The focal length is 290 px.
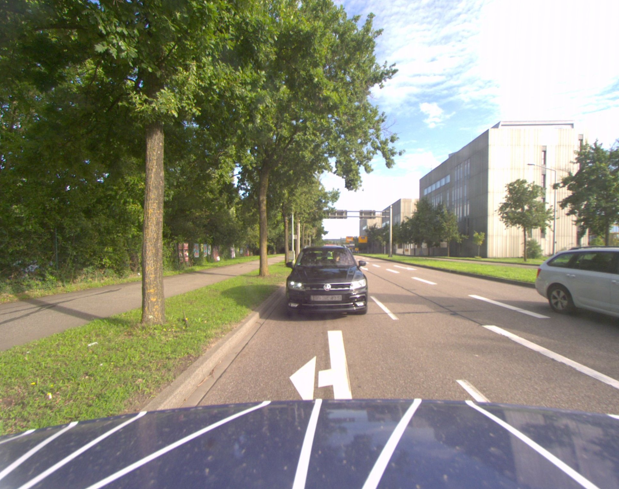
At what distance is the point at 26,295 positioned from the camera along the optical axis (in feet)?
26.5

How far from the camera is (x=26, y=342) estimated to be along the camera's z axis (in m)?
5.01

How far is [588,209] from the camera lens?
2205 cm

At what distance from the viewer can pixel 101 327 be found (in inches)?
229

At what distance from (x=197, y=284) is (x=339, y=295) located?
8670mm

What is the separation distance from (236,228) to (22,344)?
813 inches

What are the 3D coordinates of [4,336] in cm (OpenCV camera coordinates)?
(-534, 161, 529)

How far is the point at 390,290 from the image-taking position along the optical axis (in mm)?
11344

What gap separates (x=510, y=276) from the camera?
13.0 metres

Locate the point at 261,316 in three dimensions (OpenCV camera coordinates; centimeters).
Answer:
(-113, 170, 687)

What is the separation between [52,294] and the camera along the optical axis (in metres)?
8.74

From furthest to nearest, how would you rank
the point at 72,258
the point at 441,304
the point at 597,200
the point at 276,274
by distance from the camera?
the point at 597,200 → the point at 276,274 → the point at 72,258 → the point at 441,304

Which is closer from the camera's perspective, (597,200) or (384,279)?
(384,279)

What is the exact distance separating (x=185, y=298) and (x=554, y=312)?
32.3 feet

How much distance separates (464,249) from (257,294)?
61.9 metres

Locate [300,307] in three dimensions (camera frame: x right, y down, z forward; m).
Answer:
(-0.17, 1.29, 5.96)

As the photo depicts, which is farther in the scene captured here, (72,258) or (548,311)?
(72,258)

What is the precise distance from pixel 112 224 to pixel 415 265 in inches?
814

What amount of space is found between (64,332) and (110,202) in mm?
6969

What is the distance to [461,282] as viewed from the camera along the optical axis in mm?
13186

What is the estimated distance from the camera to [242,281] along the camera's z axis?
13.9 m

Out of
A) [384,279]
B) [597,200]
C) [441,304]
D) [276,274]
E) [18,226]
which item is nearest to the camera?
[441,304]

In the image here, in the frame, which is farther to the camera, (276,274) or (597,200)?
(597,200)
